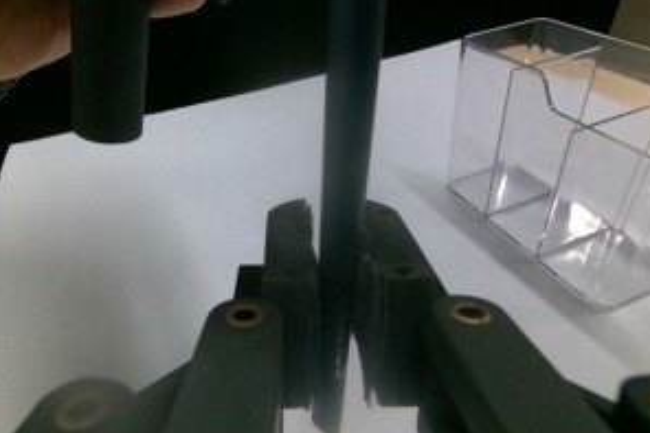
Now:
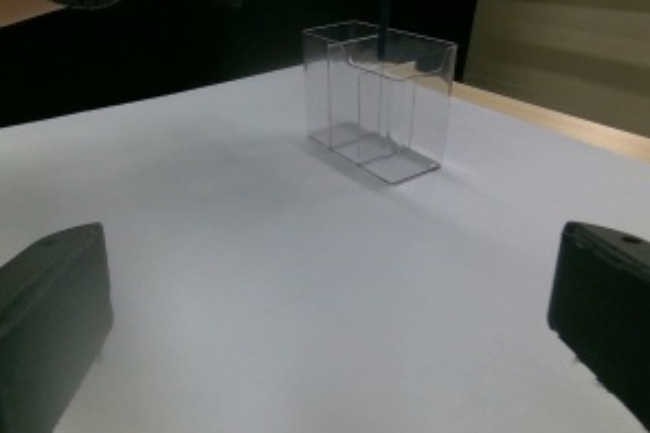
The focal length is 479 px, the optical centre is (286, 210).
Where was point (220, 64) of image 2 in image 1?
[307, 32]
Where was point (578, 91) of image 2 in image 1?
out of view
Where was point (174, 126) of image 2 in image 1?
[255, 150]
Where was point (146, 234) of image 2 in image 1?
hidden
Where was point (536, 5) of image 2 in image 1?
out of view
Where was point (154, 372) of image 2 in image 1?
out of view
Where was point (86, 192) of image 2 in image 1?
[134, 269]
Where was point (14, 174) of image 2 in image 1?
[49, 223]
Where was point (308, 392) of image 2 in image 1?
out of view
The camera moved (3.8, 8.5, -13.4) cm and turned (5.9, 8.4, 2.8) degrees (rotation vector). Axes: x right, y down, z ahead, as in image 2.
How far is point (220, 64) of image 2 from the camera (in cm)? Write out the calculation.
In image 1: (307, 32)
Lens distortion: small
With the camera's turn undone = (307, 32) rotated by (-5.9, -8.4, -2.8) degrees = (230, 86)
Disparity in y = 86 - 64 = 22 px
Pixels from centre = 86 - 210 = -124 px
Depth = (focal length * move down - pixels from centre * move ahead) / disparity = (479 * 8.5 - (-124) * (-13.4)) / 22 = (4071.5 - 1661.6) / 22 = 2409.9 / 22 = 109.5 cm
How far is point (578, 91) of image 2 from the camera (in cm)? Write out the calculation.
In image 1: out of view, so can't triangulate
Depth by eye: about 141.0 cm
